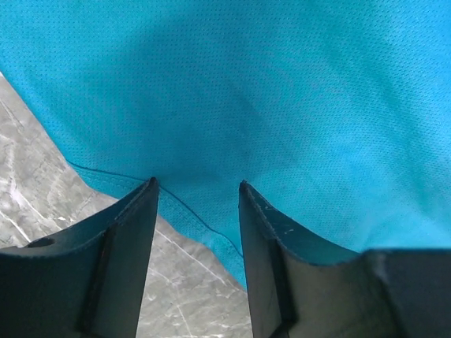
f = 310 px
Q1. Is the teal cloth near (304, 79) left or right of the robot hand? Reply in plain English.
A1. Right.

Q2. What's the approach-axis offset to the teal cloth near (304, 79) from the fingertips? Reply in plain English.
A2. The teal cloth near (304, 79): 2.9cm.

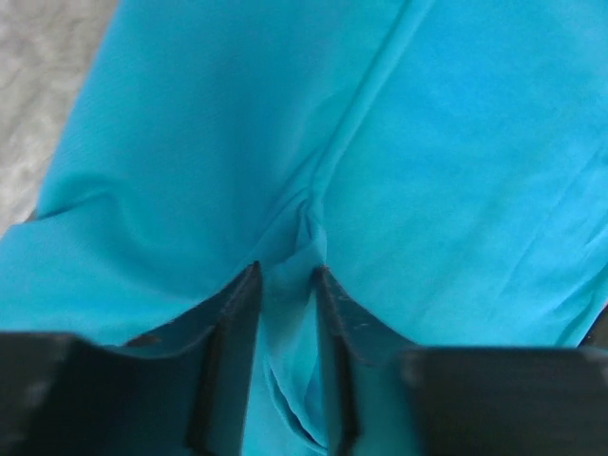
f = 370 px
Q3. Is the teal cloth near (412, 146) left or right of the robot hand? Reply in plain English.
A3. Right.

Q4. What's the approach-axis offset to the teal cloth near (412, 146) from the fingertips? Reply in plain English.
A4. The teal cloth near (412, 146): 6.5cm.

